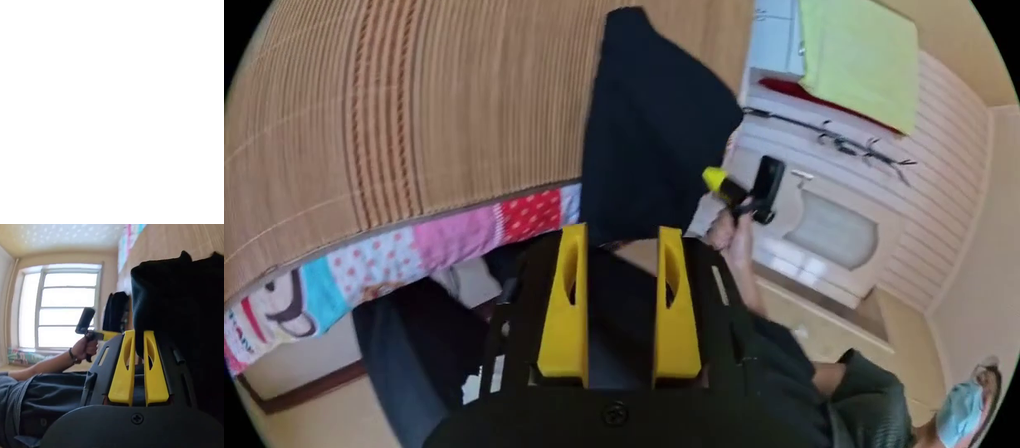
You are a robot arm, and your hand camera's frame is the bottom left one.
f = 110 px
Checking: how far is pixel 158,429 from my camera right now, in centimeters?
3.6 centimeters
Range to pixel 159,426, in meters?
0.037 meters
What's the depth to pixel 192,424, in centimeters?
3.2 centimeters
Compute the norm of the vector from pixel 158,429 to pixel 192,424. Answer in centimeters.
1.7 centimeters
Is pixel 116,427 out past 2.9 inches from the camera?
no
